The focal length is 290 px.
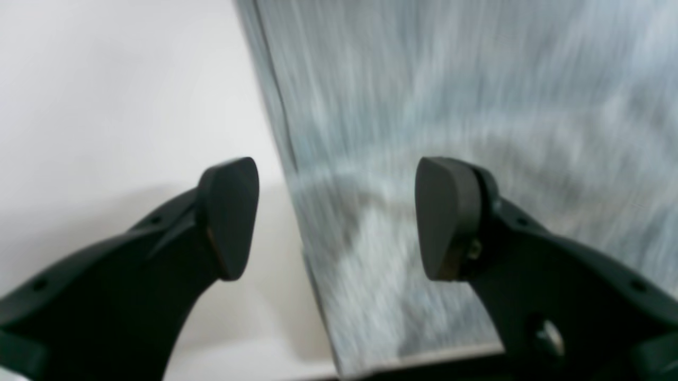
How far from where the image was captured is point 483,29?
141 millimetres

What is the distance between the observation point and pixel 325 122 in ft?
0.520

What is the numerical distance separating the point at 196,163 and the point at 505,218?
0.538ft

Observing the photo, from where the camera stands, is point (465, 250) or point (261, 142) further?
point (261, 142)

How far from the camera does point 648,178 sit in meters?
0.144

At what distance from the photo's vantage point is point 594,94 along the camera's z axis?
0.142 m

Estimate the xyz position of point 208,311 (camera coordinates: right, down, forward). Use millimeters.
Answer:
(-90, 78, 189)

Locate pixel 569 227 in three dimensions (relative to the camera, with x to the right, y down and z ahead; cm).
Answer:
(11.7, 1.8, 14.9)

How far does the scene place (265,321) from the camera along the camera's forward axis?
0.183 m

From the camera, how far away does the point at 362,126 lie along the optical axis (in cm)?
15.7

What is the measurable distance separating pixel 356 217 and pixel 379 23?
0.100 meters

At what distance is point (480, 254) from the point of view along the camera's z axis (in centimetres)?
7.8

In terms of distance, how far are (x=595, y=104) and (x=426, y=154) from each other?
88mm

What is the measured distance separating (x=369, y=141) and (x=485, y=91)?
0.211 ft

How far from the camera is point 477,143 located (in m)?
0.144

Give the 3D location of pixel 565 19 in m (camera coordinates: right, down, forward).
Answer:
(0.107, -0.084, 0.137)

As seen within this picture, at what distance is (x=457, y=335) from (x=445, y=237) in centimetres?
11.6

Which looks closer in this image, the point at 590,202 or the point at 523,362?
the point at 523,362

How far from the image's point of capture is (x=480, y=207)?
0.073 metres

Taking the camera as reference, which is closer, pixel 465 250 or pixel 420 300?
pixel 465 250

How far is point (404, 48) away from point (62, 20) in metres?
0.201
